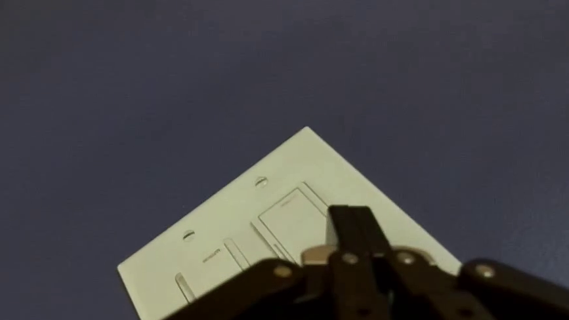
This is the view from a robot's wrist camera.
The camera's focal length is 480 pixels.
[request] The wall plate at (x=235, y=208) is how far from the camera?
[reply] 246 mm
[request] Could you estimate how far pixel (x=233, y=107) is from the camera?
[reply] 289 mm
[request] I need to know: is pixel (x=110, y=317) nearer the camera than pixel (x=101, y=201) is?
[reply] Yes
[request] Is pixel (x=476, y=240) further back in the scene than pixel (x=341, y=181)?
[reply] No
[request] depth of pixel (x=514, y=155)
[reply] 221 mm
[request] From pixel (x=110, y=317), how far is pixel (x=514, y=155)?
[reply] 205 mm
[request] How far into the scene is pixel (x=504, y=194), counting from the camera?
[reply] 212 mm
